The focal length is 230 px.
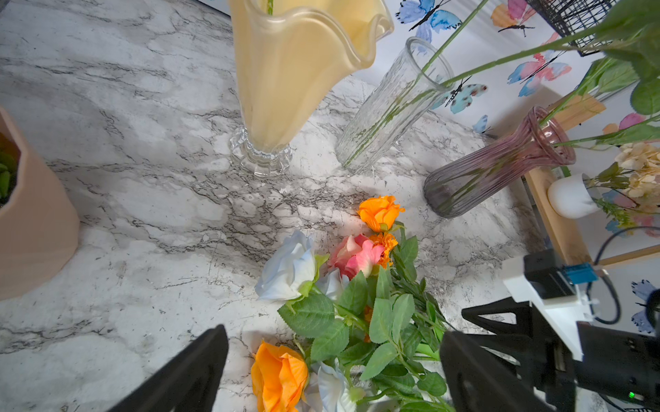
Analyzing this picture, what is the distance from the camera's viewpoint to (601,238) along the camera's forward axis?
0.603 m

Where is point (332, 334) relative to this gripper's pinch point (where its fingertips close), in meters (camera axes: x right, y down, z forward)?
(-0.001, 0.071, 0.145)

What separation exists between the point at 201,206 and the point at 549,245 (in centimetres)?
83.3

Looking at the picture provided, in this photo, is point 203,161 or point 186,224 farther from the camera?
point 203,161

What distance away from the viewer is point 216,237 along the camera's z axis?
0.283 meters

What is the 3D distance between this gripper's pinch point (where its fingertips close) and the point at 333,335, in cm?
16.2

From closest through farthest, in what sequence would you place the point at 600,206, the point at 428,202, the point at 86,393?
the point at 86,393, the point at 428,202, the point at 600,206

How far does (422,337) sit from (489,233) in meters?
0.360

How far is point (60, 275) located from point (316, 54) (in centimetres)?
30.0

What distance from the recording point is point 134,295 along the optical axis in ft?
0.770

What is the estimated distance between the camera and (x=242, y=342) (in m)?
0.260

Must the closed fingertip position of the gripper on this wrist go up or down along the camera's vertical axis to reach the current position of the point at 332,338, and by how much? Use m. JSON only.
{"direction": "down", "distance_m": 0.074}

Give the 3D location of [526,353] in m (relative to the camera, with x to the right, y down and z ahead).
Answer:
(0.183, 0.127, 0.218)

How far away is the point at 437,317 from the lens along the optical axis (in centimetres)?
33.5

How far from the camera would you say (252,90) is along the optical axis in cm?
21.4

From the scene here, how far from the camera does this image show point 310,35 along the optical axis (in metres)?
0.156

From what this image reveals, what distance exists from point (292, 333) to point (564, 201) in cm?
67.3

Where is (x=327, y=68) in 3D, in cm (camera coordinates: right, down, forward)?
(-0.5, -10.4, 18.2)

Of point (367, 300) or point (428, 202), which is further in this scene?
point (428, 202)

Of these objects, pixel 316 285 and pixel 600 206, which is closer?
pixel 316 285

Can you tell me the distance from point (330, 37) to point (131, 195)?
0.873 ft

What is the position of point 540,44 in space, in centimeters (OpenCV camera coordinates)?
(45.9, -34.5, 51.2)

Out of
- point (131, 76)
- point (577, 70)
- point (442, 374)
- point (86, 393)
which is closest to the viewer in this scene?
point (86, 393)

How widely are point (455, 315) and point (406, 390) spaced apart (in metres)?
0.185

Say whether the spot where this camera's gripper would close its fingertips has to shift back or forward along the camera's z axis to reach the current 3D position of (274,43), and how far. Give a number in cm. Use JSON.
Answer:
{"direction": "forward", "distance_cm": 6.2}

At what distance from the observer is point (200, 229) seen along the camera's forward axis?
10.96 inches

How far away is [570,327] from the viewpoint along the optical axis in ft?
0.662
